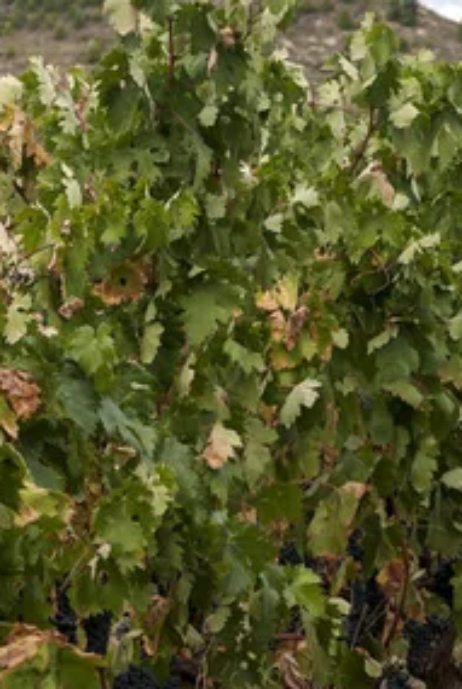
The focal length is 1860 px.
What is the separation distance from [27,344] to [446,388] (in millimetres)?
2766

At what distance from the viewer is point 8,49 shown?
4211 centimetres

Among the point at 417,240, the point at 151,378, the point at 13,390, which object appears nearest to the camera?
the point at 13,390

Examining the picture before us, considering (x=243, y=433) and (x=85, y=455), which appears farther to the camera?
(x=243, y=433)

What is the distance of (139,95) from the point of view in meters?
5.33

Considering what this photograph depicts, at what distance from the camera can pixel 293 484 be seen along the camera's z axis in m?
5.40

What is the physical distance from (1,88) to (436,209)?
162 cm

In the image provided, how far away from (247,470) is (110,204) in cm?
92

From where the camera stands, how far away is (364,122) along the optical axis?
6.55m

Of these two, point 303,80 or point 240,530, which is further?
point 303,80

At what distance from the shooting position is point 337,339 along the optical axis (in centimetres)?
582

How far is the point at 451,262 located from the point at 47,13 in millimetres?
39650

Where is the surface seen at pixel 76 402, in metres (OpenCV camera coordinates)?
(-0.35, 0.13, 4.17)

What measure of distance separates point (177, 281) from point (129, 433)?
1.06 meters

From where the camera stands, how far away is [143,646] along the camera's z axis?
5.22m

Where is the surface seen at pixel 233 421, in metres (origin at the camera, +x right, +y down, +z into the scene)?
(0.01, 0.23, 5.42)

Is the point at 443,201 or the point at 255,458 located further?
the point at 443,201

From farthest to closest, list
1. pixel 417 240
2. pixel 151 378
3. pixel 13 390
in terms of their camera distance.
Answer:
pixel 417 240
pixel 151 378
pixel 13 390

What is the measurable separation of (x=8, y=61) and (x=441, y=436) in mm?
35948

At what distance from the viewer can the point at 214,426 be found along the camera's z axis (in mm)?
5018

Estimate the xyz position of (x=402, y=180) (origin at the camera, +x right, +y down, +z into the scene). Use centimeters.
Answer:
(61, -59, 662)

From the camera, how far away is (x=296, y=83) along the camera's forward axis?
5956mm

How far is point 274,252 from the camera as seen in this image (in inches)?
219
